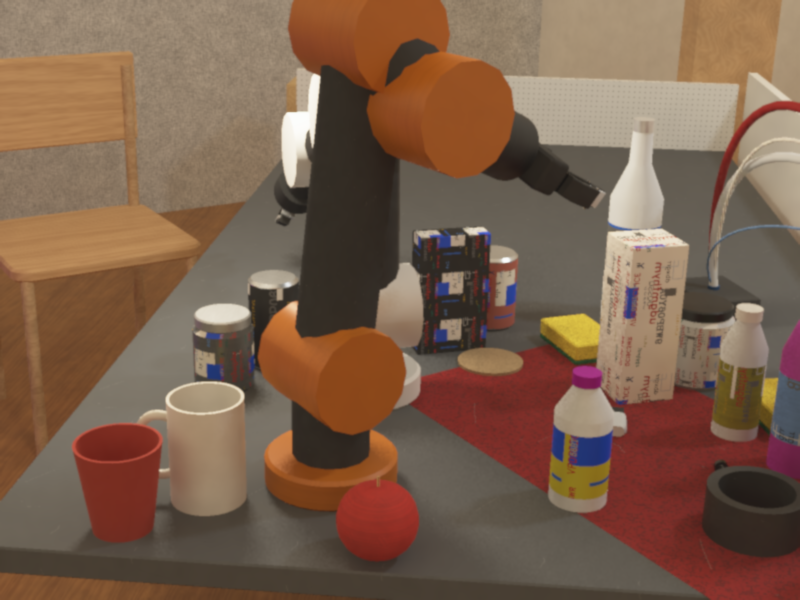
* **3D distance between the box near x=641, y=314 and the bottle near x=581, y=444:** 1.0 ft
* **the box near x=641, y=314 camera depth:** 4.7 ft
* **the surface at x=310, y=471 depth (from camera):** 4.0 ft
* **sensor-to-bottle near x=581, y=444 distance:** 3.9 ft
* **camera proximity the surface at x=228, y=295 vs the surface at x=786, y=550:** the surface at x=786, y=550
* **depth reading for the surface at x=399, y=471:** 4.2 ft
